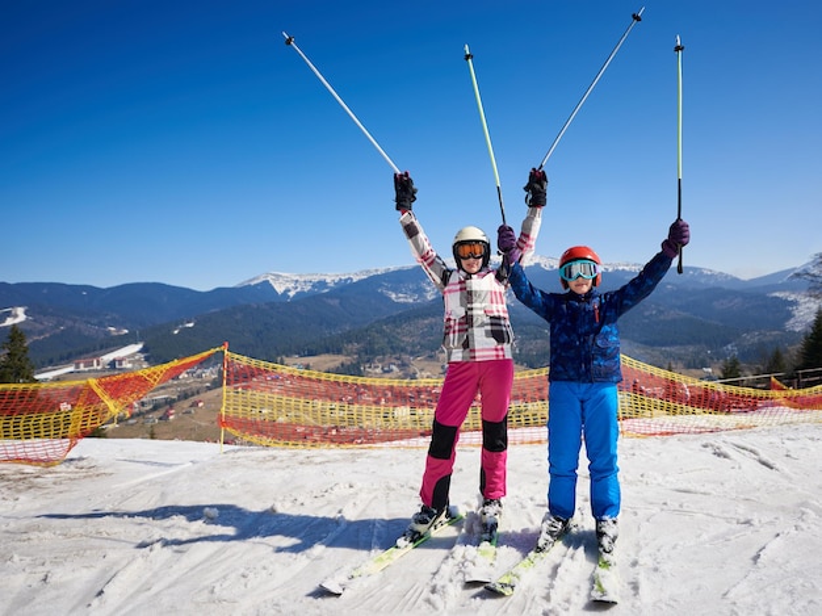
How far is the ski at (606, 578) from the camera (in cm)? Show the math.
Edge pixels: (606, 552), (604, 603)
True size ~ 31.4 cm
Size in the image = sqrt((606 - 604)**2 + (603 - 552)**2) = 51 px
Focal length ~ 460 px
Depth = focal length * true size / size in the image = 460 * 31.4 / 51 = 283.2 cm
